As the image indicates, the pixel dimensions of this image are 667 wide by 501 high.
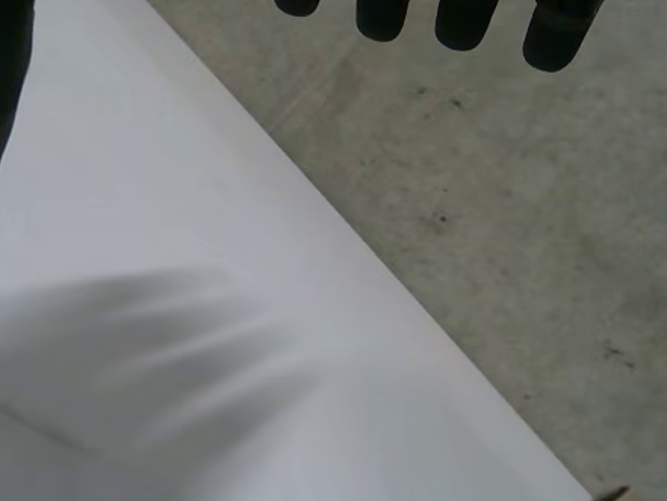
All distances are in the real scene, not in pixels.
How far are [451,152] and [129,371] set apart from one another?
48.1 cm

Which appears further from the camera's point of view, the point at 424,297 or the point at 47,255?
the point at 424,297

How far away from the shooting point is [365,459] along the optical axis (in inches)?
11.60

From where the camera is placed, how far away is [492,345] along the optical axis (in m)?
0.62

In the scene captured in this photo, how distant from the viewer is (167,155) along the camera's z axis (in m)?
0.39

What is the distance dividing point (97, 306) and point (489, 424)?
1.243 feet

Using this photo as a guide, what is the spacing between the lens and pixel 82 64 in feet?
1.27

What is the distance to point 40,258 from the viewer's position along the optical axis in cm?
21.6

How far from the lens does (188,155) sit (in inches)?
16.45

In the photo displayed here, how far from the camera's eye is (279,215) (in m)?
0.48

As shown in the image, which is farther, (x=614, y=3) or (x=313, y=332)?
(x=614, y=3)

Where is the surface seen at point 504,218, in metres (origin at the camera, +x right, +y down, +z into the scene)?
(0.168, -0.032, 0.613)

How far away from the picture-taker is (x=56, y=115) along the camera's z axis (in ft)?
1.01

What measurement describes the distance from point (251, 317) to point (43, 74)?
0.19 m

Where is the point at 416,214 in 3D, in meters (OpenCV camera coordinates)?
(0.086, -0.038, 0.640)

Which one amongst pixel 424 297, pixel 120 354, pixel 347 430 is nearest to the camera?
pixel 120 354

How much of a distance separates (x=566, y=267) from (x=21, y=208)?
1.664 ft

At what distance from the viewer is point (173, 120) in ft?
1.46

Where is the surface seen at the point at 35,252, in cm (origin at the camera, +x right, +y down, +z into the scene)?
(-11.4, 0.1, 21.8)

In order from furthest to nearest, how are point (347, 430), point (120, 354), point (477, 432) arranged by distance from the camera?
point (477, 432), point (347, 430), point (120, 354)

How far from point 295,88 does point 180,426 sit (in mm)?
529

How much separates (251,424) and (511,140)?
45.7 cm

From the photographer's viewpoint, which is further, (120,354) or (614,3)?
(614,3)
